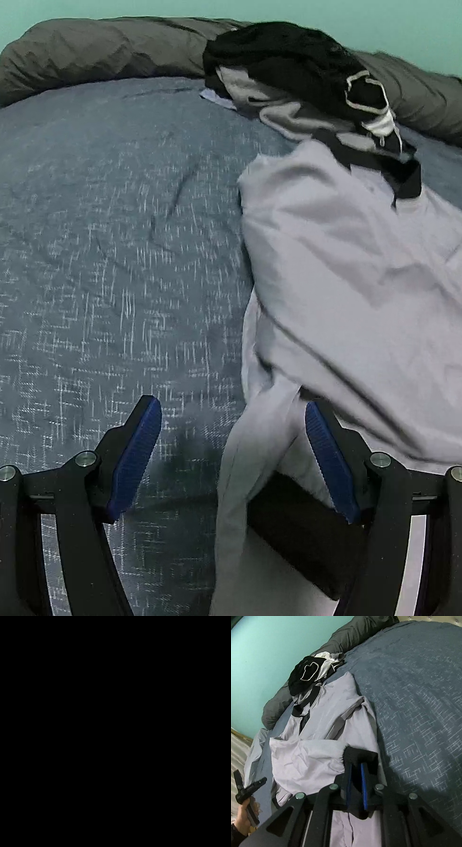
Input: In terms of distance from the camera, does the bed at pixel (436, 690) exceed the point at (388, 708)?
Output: No
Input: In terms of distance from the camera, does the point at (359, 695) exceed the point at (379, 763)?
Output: Yes
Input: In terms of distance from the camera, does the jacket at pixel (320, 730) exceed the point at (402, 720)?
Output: Yes
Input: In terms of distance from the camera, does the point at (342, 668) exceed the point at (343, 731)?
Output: Yes
